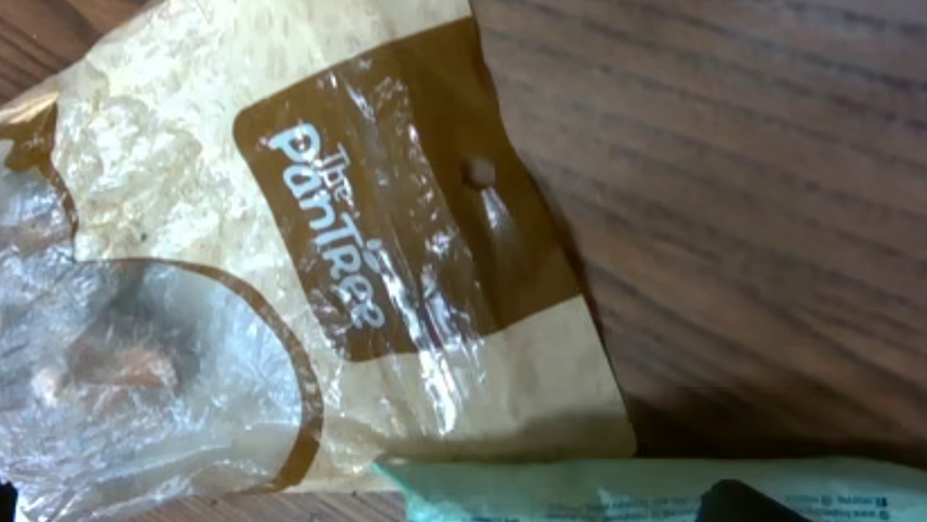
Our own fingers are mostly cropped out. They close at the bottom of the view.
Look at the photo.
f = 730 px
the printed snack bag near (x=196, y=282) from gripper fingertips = 4.2 inches.
